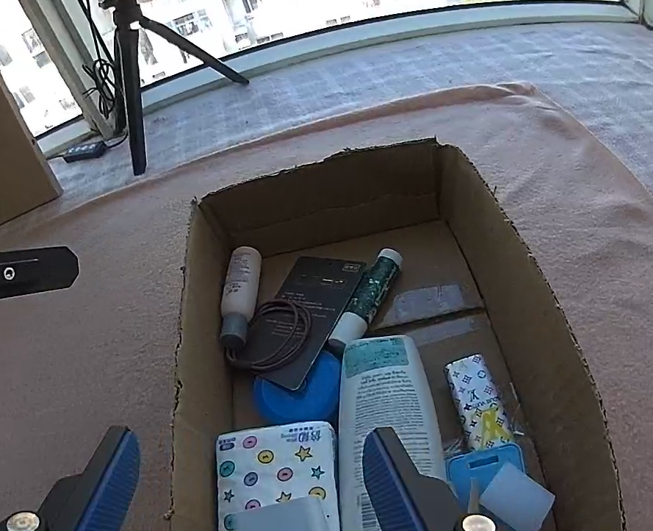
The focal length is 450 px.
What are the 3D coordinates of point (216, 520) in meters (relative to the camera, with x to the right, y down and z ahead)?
(-0.046, 0.112, 0.173)

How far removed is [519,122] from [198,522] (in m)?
0.405

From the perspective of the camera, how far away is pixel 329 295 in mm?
270

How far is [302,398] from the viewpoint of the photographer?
0.222 m

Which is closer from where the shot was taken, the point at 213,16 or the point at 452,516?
the point at 452,516

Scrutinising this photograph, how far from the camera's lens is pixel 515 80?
449 millimetres

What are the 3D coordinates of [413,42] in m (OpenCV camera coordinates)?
(0.127, -0.301, 0.554)

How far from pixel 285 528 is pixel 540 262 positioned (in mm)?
228

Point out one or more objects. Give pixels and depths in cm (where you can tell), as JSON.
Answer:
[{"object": "bottle", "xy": [385, 418]}, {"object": "cardboard box", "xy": [571, 365], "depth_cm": 17.0}]

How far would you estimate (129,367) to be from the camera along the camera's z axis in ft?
0.908

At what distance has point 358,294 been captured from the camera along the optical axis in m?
0.257

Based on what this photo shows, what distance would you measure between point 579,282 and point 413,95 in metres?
0.253

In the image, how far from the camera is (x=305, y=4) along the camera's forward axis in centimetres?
54.5

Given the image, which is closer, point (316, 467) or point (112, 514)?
point (112, 514)

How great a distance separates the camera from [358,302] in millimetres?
253

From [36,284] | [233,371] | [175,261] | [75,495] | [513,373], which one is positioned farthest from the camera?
[175,261]

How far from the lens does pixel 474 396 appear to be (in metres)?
0.207

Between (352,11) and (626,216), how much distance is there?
1.481 feet
